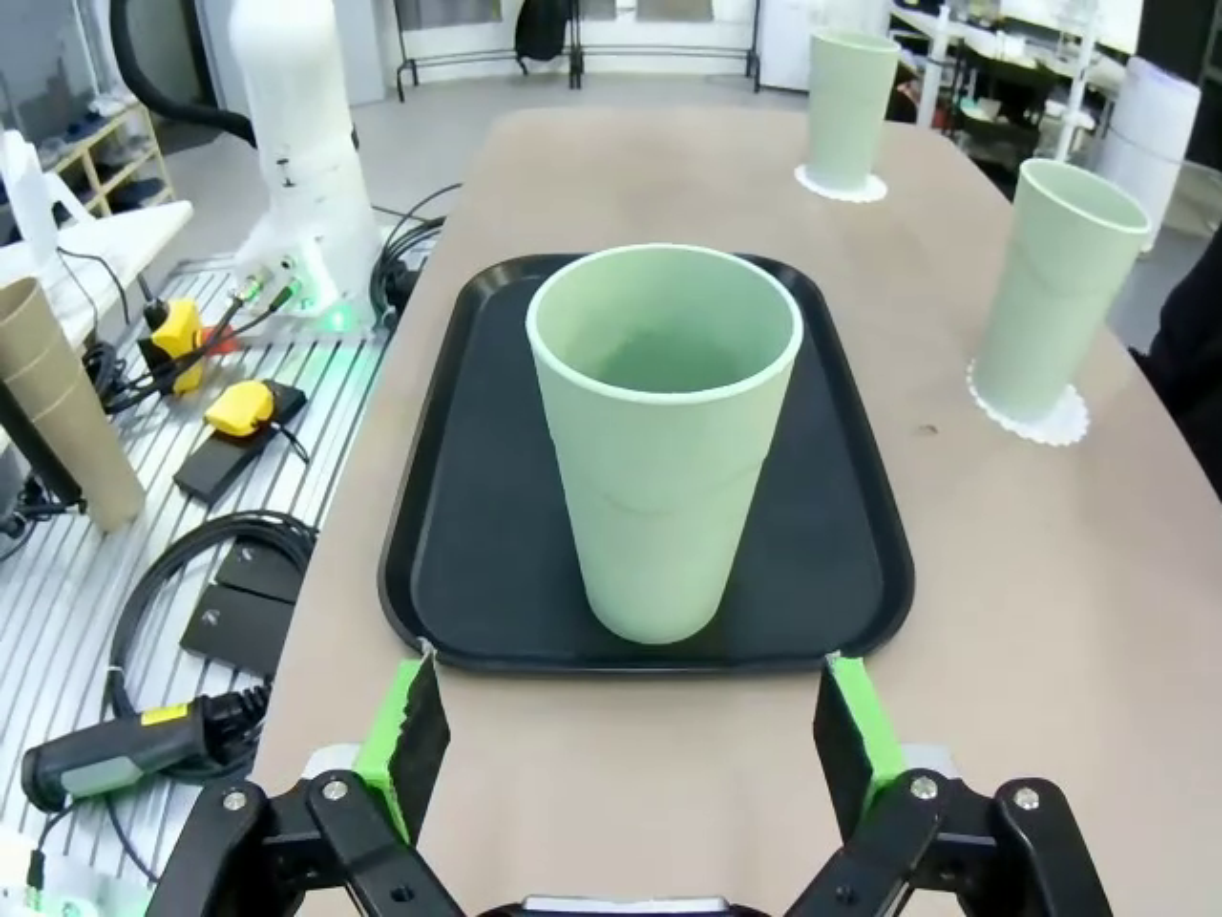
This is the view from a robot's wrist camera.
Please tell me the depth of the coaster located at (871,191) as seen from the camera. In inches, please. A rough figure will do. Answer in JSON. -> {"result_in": 25}
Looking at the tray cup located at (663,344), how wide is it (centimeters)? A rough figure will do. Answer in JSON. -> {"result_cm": 7}
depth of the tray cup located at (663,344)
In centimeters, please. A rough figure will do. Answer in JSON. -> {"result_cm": 27}
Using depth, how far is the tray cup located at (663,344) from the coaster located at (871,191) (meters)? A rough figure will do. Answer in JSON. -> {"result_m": 0.50}
